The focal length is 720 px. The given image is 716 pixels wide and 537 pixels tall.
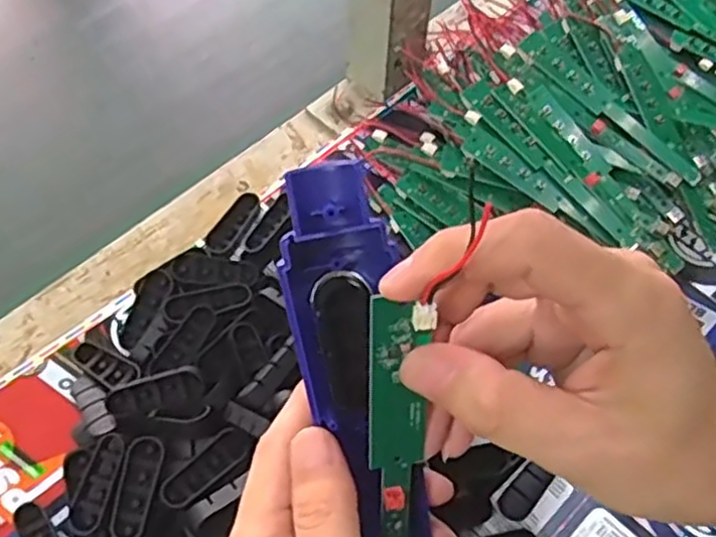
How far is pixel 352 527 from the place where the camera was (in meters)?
0.23

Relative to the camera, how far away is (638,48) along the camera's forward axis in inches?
18.77

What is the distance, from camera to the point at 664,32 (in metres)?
0.58

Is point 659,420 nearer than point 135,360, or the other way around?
point 659,420

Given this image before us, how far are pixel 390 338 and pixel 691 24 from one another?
19.66 inches

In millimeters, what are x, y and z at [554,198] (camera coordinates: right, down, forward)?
(119, -42, 431)

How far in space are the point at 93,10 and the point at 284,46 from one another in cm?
15.6

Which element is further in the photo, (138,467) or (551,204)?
(551,204)

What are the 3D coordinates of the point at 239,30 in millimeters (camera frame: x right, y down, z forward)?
(-94, -190, 592)

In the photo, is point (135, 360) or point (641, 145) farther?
point (641, 145)

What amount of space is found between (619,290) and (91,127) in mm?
446

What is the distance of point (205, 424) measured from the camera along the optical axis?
36.3 cm

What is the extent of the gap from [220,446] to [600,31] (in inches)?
14.24

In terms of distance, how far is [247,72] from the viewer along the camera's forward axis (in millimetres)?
571

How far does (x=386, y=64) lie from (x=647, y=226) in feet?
0.67

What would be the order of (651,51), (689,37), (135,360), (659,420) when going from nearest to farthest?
(659,420), (135,360), (651,51), (689,37)

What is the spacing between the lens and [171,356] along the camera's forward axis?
0.39m

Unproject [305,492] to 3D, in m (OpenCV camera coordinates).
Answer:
(-0.017, 0.074, 0.238)

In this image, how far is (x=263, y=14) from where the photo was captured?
59.8 centimetres

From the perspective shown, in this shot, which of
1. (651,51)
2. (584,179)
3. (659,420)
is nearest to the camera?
(659,420)

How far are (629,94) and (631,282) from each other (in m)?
0.31

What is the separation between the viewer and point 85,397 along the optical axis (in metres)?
0.38

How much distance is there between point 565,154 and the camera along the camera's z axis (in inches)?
17.24
